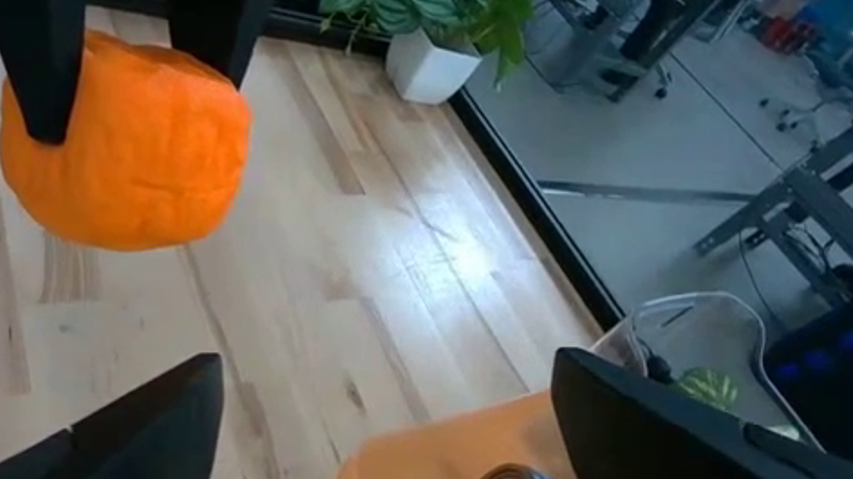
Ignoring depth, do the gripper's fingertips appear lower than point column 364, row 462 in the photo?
No.

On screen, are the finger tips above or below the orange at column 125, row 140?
Below.

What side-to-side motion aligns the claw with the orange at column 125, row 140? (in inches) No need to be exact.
Left 3 inches.

